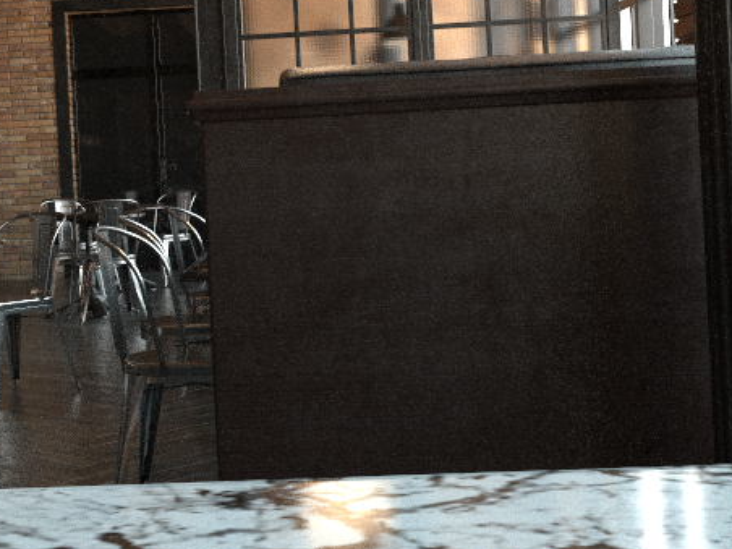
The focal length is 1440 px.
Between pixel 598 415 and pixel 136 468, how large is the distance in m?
2.54

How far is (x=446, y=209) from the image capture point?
2.68 metres

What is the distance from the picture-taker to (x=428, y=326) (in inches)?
106

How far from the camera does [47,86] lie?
47.4ft

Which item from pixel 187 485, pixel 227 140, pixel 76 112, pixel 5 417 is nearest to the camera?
pixel 187 485

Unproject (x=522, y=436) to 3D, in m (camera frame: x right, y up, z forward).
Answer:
(0.28, -0.29, 2.72)

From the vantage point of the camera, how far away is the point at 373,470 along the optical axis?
107 inches

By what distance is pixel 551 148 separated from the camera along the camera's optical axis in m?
2.68

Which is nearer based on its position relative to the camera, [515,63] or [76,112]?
[515,63]

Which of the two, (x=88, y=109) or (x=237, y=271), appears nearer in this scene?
(x=237, y=271)

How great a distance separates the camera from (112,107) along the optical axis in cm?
1487

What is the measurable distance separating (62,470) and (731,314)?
3030 millimetres

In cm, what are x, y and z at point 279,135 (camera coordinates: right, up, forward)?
(-16, 26, 265)

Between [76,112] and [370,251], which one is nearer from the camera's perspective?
[370,251]

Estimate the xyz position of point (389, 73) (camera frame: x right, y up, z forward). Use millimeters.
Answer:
(45, 392, 2808)

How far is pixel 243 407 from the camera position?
2688 mm

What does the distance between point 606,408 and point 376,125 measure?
2.19 ft

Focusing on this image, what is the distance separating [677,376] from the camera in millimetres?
2724

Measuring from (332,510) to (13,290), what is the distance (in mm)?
13082

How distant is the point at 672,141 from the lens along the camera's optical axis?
269cm

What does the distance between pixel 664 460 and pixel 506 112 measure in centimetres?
70

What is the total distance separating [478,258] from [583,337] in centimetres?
24

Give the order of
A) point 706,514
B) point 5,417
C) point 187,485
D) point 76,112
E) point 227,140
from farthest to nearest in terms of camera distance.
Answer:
1. point 76,112
2. point 5,417
3. point 227,140
4. point 187,485
5. point 706,514
